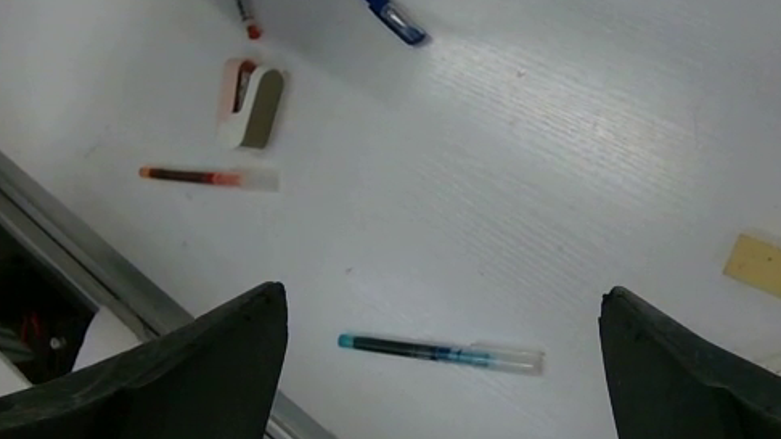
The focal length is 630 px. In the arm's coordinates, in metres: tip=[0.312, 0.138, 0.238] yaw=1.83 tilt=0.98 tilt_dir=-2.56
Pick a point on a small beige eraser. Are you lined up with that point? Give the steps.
Small beige eraser: pixel (760, 264)
Going straight down, the gripper lands at: (631, 266)
Error right in the picture ≈ 0.066 m
Error up in the picture ≈ 0.002 m
Picture right, in the arm's axes = (cos(yaw), sin(yaw)) = (cos(1.83), sin(1.83)) = (-0.256, 0.967)
Picture up, in the arm's axes = (-sin(yaw), cos(yaw)) = (-0.967, -0.256)
Move = error right · picture right + error up · picture up = 0.066 · (-0.256, 0.967) + 0.002 · (-0.967, -0.256) = (-0.019, 0.063) m
New position = tip + move = (0.312, 0.138) + (-0.019, 0.063) = (0.293, 0.201) m
Length of the move = √((-0.019)² + 0.063²) = 0.066 m
Lined up (within 0.02 m)? 0.066 ≥ 0.02, so no
